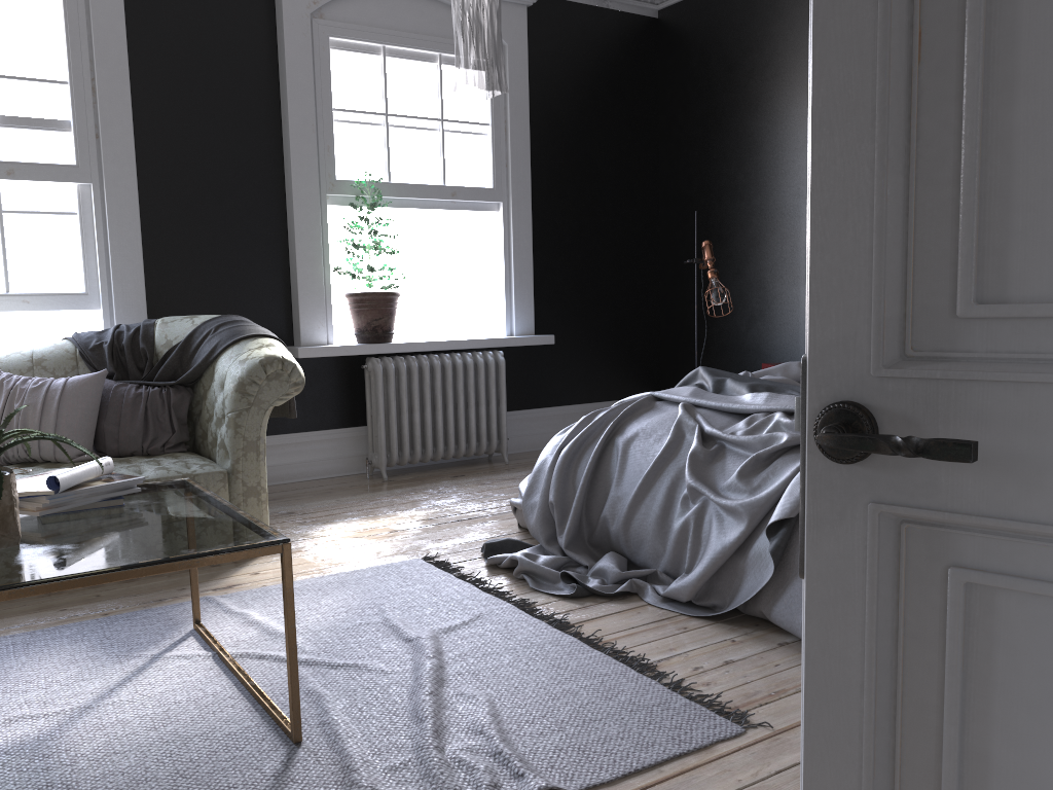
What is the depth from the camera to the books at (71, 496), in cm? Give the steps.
Edges: (19, 505), (138, 487)
True size across the view ≈ 37.2 cm
Size in pixels = √((138 - 19)² + (505 - 487)²) = 120 px
Focal length ≈ 910 px
Distance from the camera = focal length × true size / size in pixels = 910 × 37.2 / 120 = 282.1 cm
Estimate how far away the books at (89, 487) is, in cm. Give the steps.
Edges: (22, 497), (144, 480)
True size across the view ≈ 38.0 cm
Size in pixels = √((144 - 22)² + (497 - 480)²) = 123 px
Distance from the camera = focal length × true size / size in pixels = 910 × 38.0 / 123 = 281.1 cm
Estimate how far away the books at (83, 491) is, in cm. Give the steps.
Edges: (19, 499), (144, 480)
True size across the view ≈ 39.0 cm
Size in pixels = √((144 - 19)² + (499 - 480)²) = 126 px
Distance from the camera = focal length × true size / size in pixels = 910 × 39.0 / 126 = 281.7 cm
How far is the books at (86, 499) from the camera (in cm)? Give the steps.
Edges: (19, 504), (139, 492)
True size across the view ≈ 37.5 cm
Size in pixels = √((139 - 19)² + (504 - 492)²) = 121 px
Distance from the camera = focal length × true size / size in pixels = 910 × 37.5 / 121 = 282.0 cm
